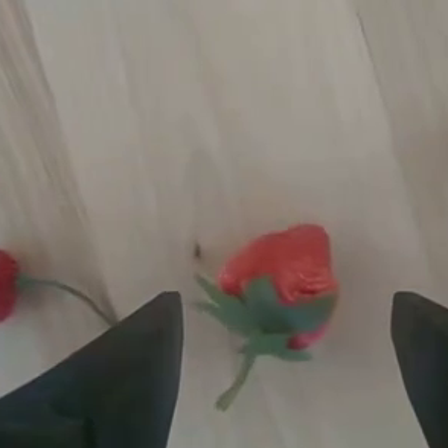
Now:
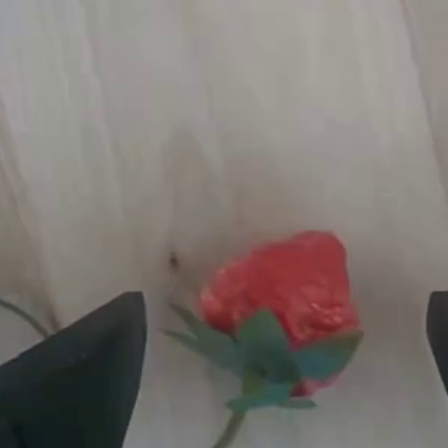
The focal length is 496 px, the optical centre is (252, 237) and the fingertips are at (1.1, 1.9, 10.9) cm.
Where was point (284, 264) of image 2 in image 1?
[281, 248]
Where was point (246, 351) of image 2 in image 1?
[252, 312]
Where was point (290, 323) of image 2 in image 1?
[283, 289]
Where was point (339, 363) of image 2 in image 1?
[323, 317]
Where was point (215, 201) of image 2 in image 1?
[226, 202]
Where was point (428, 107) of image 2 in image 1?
[391, 121]
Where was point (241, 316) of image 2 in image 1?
[248, 281]
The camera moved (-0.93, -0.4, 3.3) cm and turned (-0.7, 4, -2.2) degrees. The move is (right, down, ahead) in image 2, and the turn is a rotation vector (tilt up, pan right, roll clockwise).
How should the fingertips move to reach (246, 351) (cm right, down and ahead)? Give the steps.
Same point in image 1: (252, 312)
Lens distortion: small
Without the rotation = (252, 312) rotated by (0.7, -4, 2.2) degrees = (215, 305)
Shift in y = 305 - 351 = -46 px
Pixels from centre = 305 - 237 = 68 px
Depth = (focal length * move down - pixels from centre * move ahead) / shift = (496 * (-0.4) - 68 * 3.3) / (-46) = (-198.4 - 224.4) / (-46) = -422.8 / (-46) = 9.2 cm
Right of the camera = (x - centre x) * depth / focal length = (246 - 252) * 9.2 / 496 = -0.1 cm
Down from the camera = (y - centre y) * depth / focal length = (351 - 237) * 9.2 / 496 = 2.1 cm
Offset = (right, down, depth) - fingertips = (-0.1, 2.1, 9.2) - (1.1, 1.9, 10.9) = (-1.2, 0.2, -1.7) cm
Between the fingers? yes
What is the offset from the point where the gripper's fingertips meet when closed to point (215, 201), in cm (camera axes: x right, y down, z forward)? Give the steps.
Same point in image 1: (226, 202)
Lens distortion: small
Without the rotation = (226, 202) rotated by (0.7, -4, 2.2) degrees = (193, 194)
Shift in x = 193 - 215 = -22 px
Pixels from centre = 193 - 252 = -59 px
Depth = (focal length * move right - pixels from centre * move ahead) / shift = (496 * (-0.93) - (-59) * 3.3) / (-22) = (-461.28 - (-194.7)) / (-22) = -266.58 / (-22) = 12.1 cm
Right of the camera = (x - centre x) * depth / focal length = (215 - 252) * 12.1 / 496 = -0.9 cm
Down from the camera = (y - centre y) * depth / focal length = (201 - 237) * 12.1 / 496 = -0.9 cm
Offset = (right, down, depth) - fingertips = (-0.9, -0.9, 12.1) - (1.1, 1.9, 10.9) = (-2.0, -2.8, 1.2) cm
Between the fingers? no
